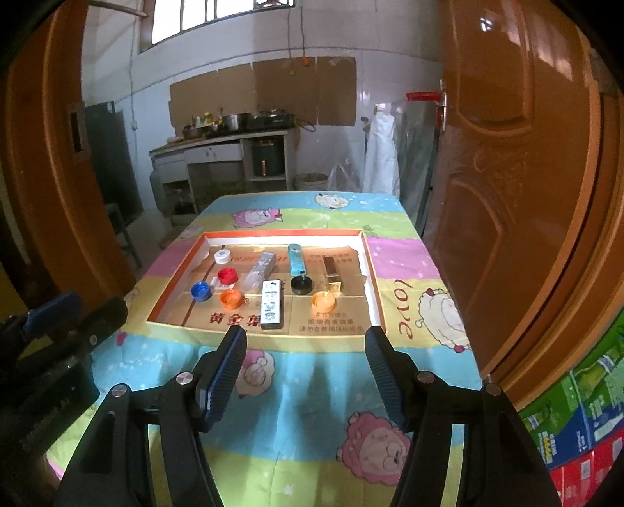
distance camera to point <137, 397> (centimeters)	6
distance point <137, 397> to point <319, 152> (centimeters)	213
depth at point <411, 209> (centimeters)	144
